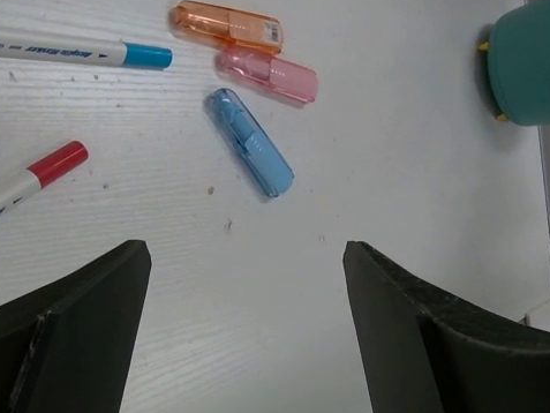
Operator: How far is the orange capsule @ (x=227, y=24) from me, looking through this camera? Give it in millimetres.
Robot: Estimated at 299 mm.
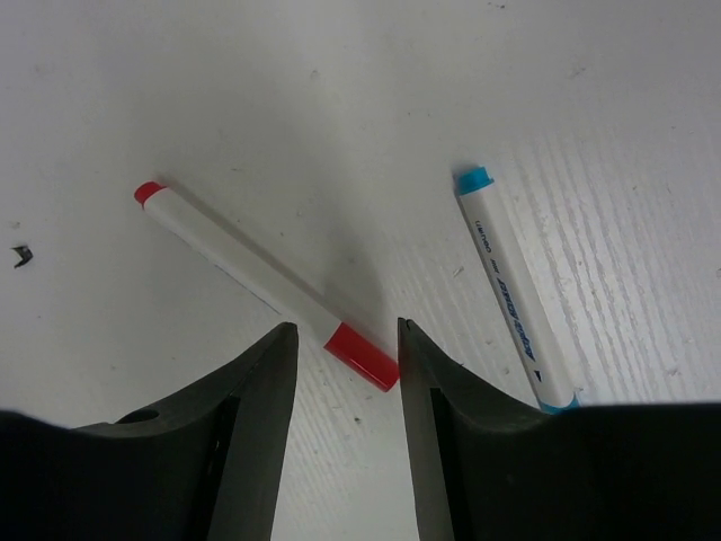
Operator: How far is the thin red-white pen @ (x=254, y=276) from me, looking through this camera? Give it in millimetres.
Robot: Estimated at 174 mm.
